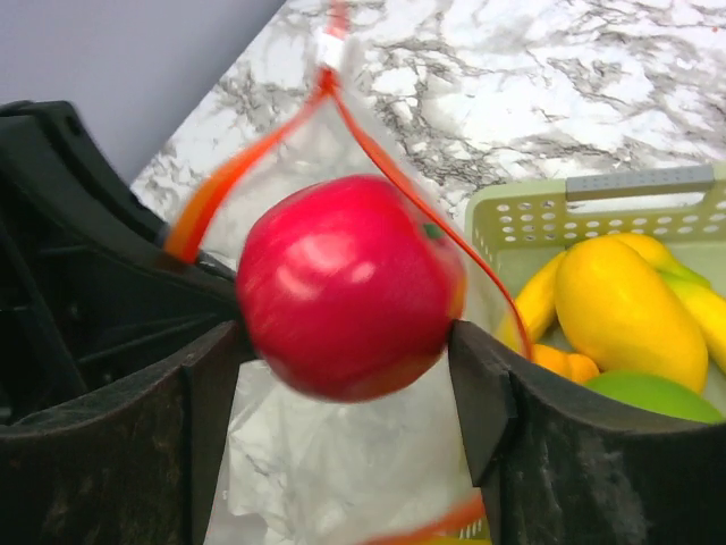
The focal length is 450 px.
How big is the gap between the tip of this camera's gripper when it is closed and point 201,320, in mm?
55

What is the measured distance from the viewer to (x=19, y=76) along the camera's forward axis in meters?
0.510

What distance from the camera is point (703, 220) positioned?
29.3 centimetres

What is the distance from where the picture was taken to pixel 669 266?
30.1 centimetres

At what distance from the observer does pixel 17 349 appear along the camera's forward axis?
14.0 centimetres

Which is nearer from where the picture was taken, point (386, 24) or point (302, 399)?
point (302, 399)

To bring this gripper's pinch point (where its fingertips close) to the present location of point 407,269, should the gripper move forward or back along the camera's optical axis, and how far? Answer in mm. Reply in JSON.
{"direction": "back", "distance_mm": 20}

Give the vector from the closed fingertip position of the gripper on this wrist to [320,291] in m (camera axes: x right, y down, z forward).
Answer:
(-0.006, -0.014, -0.025)

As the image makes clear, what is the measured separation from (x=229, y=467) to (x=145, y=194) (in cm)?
38.5

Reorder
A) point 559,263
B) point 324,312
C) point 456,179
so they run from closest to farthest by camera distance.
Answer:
point 324,312
point 559,263
point 456,179

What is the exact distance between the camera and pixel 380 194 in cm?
13.7

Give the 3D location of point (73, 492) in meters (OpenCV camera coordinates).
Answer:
(-0.041, 0.030, 0.061)

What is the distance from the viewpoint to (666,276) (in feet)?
0.967

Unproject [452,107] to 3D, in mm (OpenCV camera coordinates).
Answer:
(88, -169, 451)

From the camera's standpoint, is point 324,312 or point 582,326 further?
point 582,326

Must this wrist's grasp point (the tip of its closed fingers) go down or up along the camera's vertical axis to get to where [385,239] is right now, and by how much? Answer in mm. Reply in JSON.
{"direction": "up", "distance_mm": 28}

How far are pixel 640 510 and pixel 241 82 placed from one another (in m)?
0.655

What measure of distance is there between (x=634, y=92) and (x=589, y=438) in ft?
1.376

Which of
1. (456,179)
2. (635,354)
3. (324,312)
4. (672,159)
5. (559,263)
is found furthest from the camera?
(456,179)

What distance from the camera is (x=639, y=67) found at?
1.270 feet

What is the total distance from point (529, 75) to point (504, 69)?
27 millimetres

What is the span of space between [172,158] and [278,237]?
1.812 ft

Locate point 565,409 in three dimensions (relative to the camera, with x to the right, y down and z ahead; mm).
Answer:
(34, 23, 74)

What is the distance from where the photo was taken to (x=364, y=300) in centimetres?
12.5

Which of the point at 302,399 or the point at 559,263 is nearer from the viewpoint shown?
the point at 559,263

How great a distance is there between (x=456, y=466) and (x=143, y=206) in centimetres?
28.2

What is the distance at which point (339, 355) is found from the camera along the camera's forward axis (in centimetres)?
12.9
